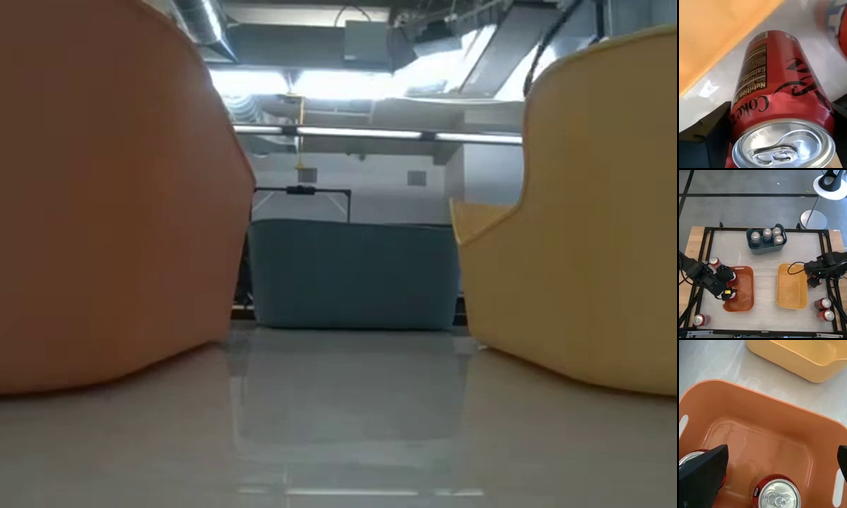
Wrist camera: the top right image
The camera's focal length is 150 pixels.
Estimate depth: the upright red can located at (780, 122). Give it in inches. Round it. Answer in JSON. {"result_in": 3}
